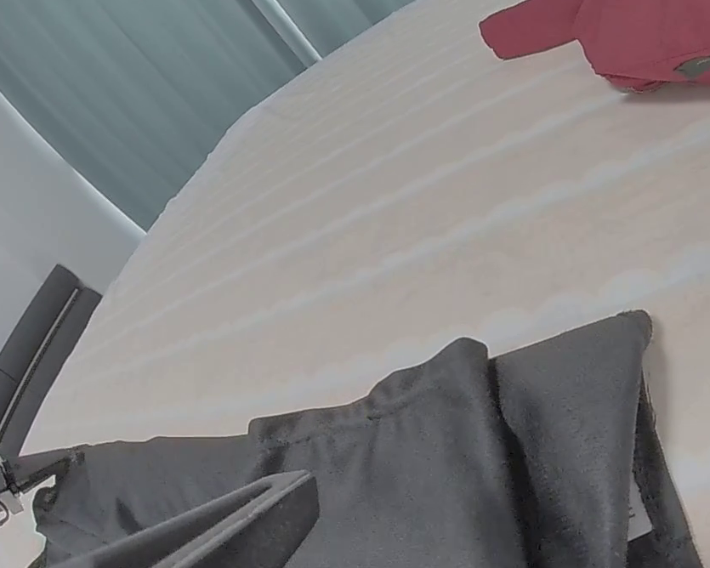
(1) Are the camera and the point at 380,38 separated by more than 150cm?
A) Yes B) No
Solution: B)
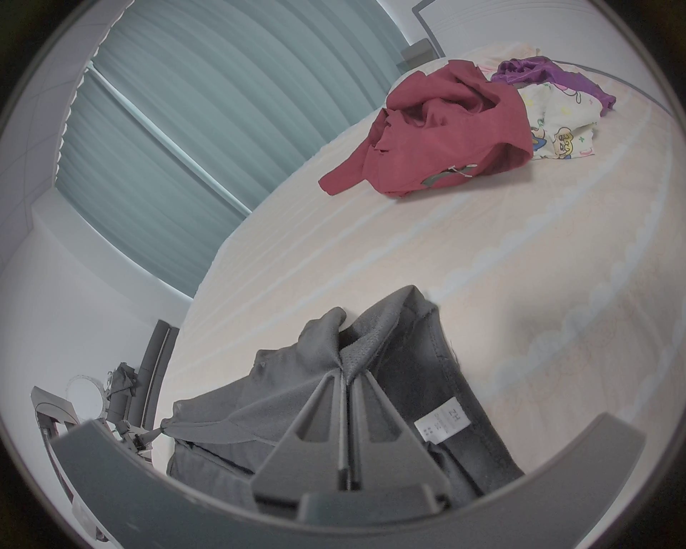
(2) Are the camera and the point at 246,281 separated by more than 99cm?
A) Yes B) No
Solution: B)
